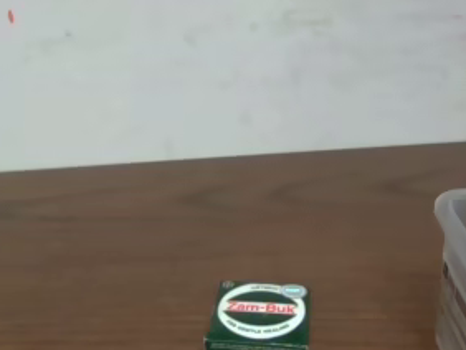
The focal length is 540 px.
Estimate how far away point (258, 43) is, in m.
0.554
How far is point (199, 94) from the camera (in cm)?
57.9
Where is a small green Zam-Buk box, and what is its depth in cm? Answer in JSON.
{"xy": [256, 340], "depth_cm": 32.0}
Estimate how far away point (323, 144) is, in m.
0.615
